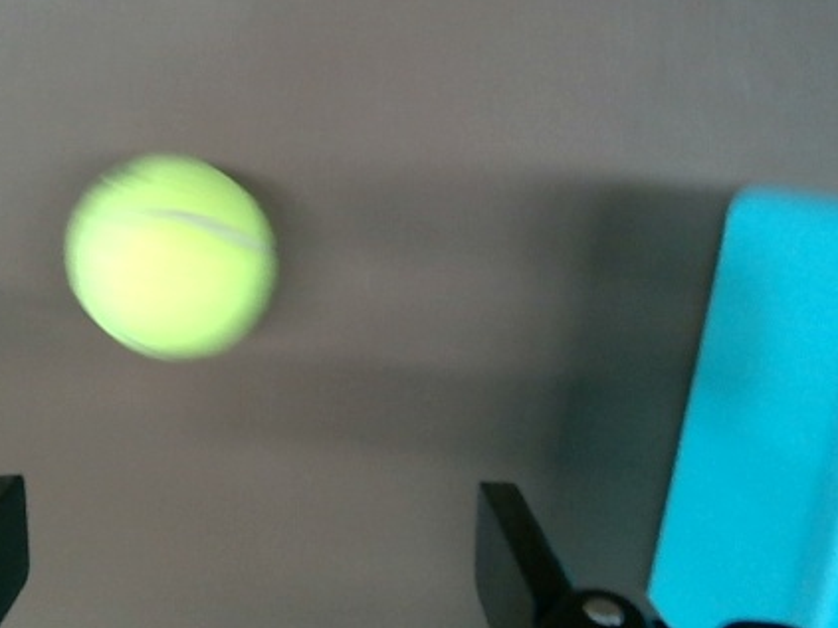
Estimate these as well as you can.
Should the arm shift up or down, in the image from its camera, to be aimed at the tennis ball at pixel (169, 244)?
up

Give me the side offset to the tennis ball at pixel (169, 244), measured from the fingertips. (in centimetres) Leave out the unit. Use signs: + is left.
+3.4

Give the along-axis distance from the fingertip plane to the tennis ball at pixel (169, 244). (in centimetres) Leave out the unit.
9.4

